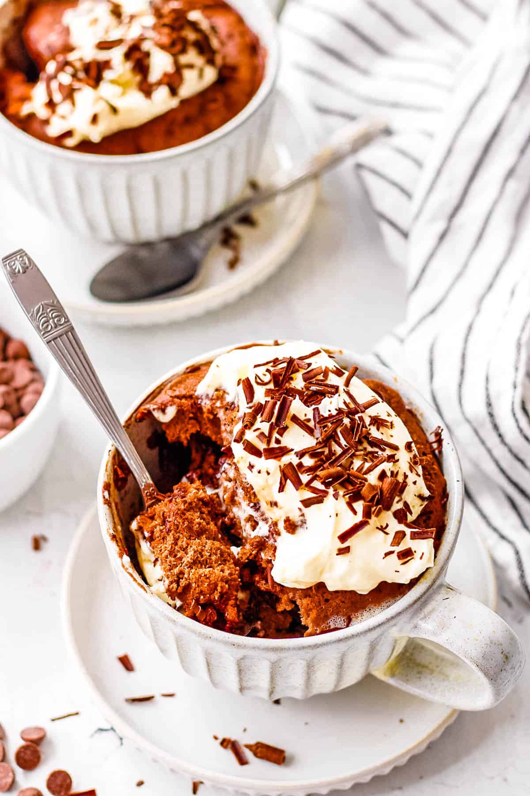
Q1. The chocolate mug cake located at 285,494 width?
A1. 93 millimetres

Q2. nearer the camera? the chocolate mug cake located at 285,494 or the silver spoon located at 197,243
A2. The chocolate mug cake

